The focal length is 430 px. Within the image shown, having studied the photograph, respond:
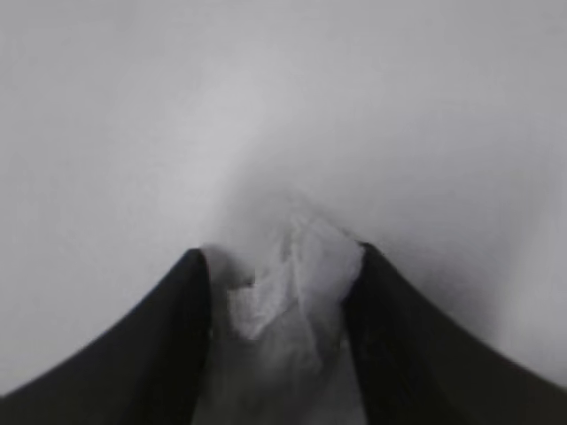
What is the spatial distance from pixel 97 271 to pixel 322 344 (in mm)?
60

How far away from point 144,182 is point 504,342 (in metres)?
0.097

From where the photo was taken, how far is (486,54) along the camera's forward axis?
10.1cm

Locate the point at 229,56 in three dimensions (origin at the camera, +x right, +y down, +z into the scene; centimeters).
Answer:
(-1.4, -3.4, 10.5)

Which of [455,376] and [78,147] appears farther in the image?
[78,147]

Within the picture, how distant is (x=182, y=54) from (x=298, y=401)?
8.9cm

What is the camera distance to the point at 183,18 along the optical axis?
10.6 cm

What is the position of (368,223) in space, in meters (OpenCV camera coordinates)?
(0.020, 0.007, 0.107)

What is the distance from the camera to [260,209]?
0.108 metres

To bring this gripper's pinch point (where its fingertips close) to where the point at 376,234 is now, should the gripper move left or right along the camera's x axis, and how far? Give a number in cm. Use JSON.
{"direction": "right", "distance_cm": 2.4}

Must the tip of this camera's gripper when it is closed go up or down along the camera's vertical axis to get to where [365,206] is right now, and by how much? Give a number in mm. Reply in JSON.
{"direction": "up", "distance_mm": 23}

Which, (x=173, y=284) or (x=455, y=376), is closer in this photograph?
(x=455, y=376)

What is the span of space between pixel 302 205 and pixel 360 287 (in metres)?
0.024

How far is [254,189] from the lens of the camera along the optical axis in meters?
0.108

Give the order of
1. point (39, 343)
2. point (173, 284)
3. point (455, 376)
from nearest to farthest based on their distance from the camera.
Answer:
point (455, 376) < point (173, 284) < point (39, 343)

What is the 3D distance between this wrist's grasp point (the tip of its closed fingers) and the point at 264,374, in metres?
0.025

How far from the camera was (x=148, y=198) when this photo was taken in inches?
4.31

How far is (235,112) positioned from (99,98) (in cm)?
3.4

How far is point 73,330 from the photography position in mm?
114

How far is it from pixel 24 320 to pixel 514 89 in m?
0.135

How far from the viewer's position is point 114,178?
0.110 m

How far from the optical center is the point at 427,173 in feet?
0.342

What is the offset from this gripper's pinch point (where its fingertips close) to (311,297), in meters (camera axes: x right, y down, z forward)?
(0.007, -0.002, -0.022)

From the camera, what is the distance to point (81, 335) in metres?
0.114

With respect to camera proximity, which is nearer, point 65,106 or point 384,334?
point 384,334

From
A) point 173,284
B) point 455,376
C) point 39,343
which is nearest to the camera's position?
point 455,376

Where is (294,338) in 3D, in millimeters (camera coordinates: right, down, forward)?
(2, 33, 101)
